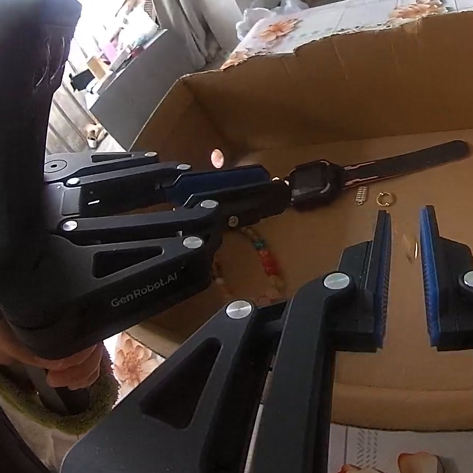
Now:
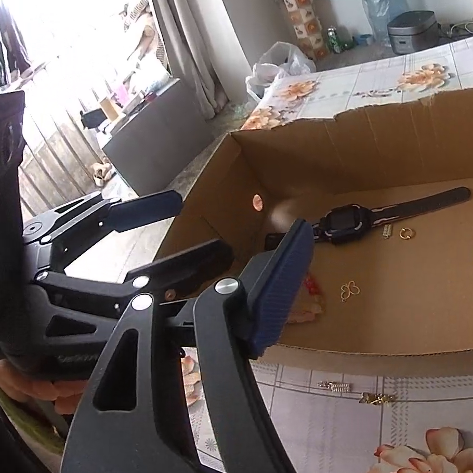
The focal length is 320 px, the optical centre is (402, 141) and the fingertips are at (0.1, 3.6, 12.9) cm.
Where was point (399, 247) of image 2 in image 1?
[375, 216]
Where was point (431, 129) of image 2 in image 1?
[418, 63]
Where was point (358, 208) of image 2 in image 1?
[327, 165]
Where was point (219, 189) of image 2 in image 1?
[169, 143]
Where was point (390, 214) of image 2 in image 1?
[366, 173]
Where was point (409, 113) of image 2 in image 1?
[389, 42]
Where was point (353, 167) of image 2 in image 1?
[322, 113]
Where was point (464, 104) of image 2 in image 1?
[461, 31]
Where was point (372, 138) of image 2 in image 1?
[342, 76]
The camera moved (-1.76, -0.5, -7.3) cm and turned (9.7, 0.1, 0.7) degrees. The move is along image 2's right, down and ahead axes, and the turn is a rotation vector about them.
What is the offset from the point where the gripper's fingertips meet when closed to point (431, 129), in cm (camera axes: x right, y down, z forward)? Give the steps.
Match in image 1: (418, 63)
Lens distortion: small
Corrected for the turn = (418, 63) rotated by (-9.7, -0.1, -0.7) degrees = (416, 118)
Disparity in x = 416 - 431 = -15 px
Pixels from centre = 416 - 402 = 14 px
Depth = (focal length * move right - pixels from centre * move ahead) / disparity = (320 * (-1.76) - 14 * (-7.3)) / (-15) = (-563.2 - (-102.2)) / (-15) = -461 / (-15) = 30.7 cm
Right of the camera = (x - centre x) * depth / focal length = (431 - 402) * 30.7 / 320 = 2.8 cm
Down from the camera = (y - centre y) * depth / focal length = (129 - 141) * 30.7 / 320 = -1.2 cm
Offset = (right, down, depth) - fingertips = (2.8, -1.2, 30.7) - (0.1, 3.6, 12.9) = (2.7, -4.8, 17.8) cm
If I closed now, would that point be between the fingertips? no
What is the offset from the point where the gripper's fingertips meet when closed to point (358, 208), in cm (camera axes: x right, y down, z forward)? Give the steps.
Match in image 1: (327, 165)
Lens distortion: small
Corrected for the turn = (327, 165) rotated by (-9.7, -0.1, -0.7) degrees = (325, 222)
Disparity in x = 325 - 358 = -33 px
Pixels from centre = 325 - 402 = -77 px
Depth = (focal length * move right - pixels from centre * move ahead) / disparity = (320 * (-1.76) - (-77) * (-7.3)) / (-33) = (-563.2 - 562.1) / (-33) = -1125.3 / (-33) = 34.1 cm
Right of the camera = (x - centre x) * depth / focal length = (358 - 402) * 34.1 / 320 = -4.7 cm
Down from the camera = (y - centre y) * depth / focal length = (208 - 141) * 34.1 / 320 = 7.1 cm
Offset = (right, down, depth) - fingertips = (-4.7, 7.1, 34.1) - (0.1, 3.6, 12.9) = (-4.8, 3.5, 21.2) cm
If I closed now, would that point be between the fingertips? no
